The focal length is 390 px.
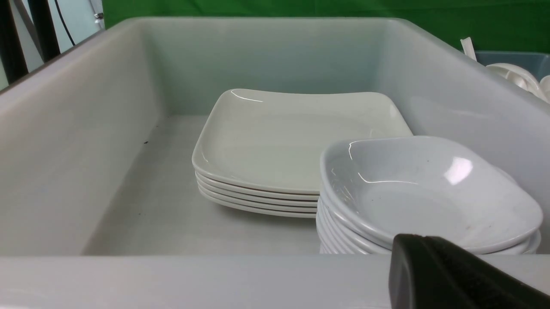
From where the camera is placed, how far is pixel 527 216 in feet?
0.752

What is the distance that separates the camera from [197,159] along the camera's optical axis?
1.263 ft

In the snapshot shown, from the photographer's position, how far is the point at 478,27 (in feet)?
2.000

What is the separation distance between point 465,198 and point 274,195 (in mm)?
153

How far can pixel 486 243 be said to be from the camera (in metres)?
0.224

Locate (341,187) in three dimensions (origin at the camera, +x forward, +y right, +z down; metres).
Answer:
(0.265, 0.044, 0.019)

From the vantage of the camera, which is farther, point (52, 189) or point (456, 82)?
point (456, 82)

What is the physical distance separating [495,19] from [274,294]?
641mm

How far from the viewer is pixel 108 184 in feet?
1.327

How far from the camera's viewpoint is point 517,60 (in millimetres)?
628

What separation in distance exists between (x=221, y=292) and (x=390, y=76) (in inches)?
19.04

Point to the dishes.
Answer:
(425, 193)

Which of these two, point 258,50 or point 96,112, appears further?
point 258,50

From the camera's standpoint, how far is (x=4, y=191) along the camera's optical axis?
0.842 feet

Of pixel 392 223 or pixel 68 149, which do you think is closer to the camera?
pixel 392 223

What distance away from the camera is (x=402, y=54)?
50.8cm

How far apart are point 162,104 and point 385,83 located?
33.0 cm

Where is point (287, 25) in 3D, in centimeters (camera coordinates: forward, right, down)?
(54.6, 1.5, -18.8)
